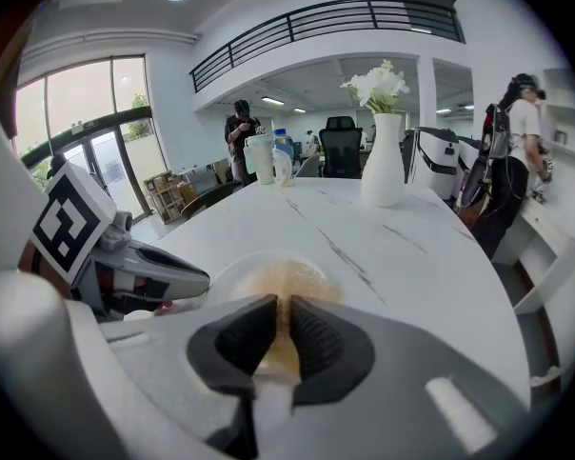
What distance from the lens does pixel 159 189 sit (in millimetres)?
2008

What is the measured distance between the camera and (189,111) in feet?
8.992

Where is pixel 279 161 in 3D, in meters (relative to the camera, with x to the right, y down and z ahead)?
(-0.027, -0.230, 0.451)

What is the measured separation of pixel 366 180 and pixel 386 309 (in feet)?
0.928

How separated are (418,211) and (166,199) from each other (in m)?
3.253

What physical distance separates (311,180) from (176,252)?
49.0 centimetres

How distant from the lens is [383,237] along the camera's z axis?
0.725 ft

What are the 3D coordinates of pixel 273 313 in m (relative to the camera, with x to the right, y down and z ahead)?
(-0.010, 0.065, 0.102)

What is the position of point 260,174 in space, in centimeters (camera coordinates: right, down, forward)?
(-10.8, -21.9, 54.1)

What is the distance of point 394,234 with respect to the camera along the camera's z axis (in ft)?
0.725

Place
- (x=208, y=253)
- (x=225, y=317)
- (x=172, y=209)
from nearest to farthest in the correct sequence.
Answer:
1. (x=225, y=317)
2. (x=208, y=253)
3. (x=172, y=209)

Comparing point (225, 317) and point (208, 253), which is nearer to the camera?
point (225, 317)

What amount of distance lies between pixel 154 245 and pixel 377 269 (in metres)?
0.474

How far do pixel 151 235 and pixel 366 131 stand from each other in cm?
723.0

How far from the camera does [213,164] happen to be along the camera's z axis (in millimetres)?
3372

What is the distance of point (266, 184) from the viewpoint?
561 millimetres

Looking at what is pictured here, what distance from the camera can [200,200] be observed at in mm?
942

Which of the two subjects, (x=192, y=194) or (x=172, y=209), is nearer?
(x=172, y=209)

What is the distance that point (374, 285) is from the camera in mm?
156

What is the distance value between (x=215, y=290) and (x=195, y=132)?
471.1 cm

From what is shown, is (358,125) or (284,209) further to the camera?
(358,125)

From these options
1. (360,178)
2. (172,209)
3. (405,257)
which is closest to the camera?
(405,257)

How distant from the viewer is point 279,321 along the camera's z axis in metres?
0.105
